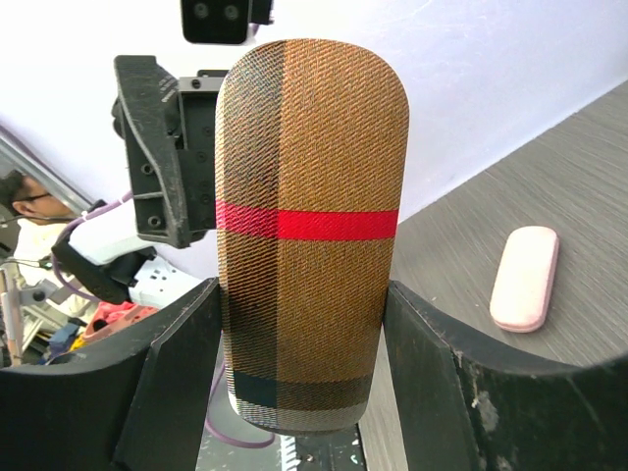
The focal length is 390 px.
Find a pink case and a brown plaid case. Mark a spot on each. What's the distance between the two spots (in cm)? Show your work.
Pink case: at (522, 289), depth ≈ 47.1 cm
Brown plaid case: at (312, 112), depth ≈ 10.8 cm
Gap in the image plane ≈ 27.9 cm
Depth gap = 47.1 - 10.8 = 36.3 cm
Straight-line distance = √(gap in the image plane² + depth gap²) = √(27.9² + 36.3²) = 45.8 cm
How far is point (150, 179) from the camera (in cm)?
21.6
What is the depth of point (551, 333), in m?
0.45
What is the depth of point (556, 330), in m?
0.45
